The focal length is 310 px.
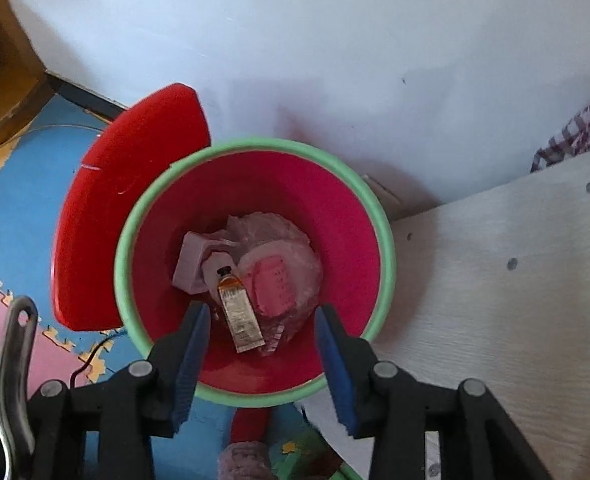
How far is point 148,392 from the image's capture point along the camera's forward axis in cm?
6.7

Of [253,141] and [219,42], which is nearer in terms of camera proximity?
[253,141]

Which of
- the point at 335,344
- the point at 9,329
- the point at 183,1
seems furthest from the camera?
the point at 183,1

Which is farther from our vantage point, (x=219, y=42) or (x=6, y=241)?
(x=6, y=241)

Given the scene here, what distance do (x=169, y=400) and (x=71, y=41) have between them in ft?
2.128

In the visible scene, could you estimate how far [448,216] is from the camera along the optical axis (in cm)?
37.0

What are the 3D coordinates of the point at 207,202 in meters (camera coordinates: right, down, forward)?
(-0.104, -0.045, 0.353)

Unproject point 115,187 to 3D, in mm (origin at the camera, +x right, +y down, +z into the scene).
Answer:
(-173, -50, 259)

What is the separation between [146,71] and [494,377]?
0.619 m

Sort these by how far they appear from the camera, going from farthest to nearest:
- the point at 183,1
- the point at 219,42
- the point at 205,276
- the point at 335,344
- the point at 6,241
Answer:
the point at 6,241 > the point at 205,276 > the point at 219,42 > the point at 183,1 > the point at 335,344

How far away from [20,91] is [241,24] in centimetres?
71.5

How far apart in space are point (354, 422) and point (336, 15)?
298 millimetres

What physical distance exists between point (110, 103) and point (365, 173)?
58.6 cm

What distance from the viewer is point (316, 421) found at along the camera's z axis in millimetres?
390

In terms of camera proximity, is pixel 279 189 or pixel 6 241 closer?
pixel 279 189

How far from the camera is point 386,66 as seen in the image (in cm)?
26.1

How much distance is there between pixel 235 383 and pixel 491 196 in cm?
34.3

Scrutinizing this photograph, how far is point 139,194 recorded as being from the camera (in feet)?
0.969

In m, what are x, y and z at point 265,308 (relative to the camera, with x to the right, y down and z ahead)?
(-0.039, 0.094, 0.413)

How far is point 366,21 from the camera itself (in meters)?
0.221

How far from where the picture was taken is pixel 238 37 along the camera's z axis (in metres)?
0.294

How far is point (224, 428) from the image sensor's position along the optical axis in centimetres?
68.4

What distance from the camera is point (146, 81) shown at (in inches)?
17.54
